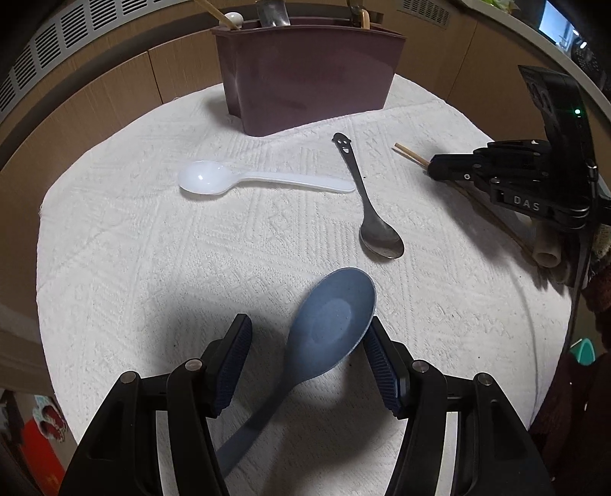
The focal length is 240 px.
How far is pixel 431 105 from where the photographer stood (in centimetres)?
26.3

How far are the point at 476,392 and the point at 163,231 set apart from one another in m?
0.193

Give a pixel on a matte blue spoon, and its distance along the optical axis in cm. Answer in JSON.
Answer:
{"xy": [328, 328], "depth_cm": 10.8}

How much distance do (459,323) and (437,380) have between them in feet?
0.279

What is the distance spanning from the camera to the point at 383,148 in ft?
0.644

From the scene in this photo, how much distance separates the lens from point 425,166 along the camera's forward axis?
191 mm

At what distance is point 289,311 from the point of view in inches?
4.98

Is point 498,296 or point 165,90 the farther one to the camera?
point 165,90

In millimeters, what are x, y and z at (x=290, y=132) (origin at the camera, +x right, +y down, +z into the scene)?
(-15, -116, 196)

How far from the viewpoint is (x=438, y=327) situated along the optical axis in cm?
12.7

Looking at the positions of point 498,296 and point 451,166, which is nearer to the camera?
point 498,296

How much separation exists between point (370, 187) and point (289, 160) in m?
0.068

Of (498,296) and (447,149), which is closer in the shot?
(498,296)

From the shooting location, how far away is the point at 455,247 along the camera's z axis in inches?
6.06

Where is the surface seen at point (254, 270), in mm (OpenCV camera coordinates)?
(-30, 8, 135)

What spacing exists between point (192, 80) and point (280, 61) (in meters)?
0.189

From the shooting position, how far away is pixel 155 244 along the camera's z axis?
0.450 feet

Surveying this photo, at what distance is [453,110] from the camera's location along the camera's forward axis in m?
0.266
